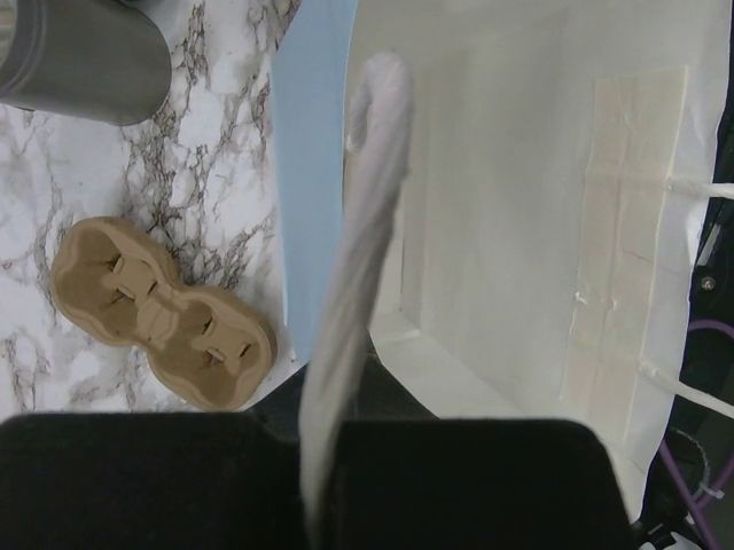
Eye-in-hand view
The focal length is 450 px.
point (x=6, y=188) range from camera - 46 centimetres
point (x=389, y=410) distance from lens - 8 centimetres
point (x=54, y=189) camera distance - 45 centimetres
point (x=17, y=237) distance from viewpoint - 47 centimetres
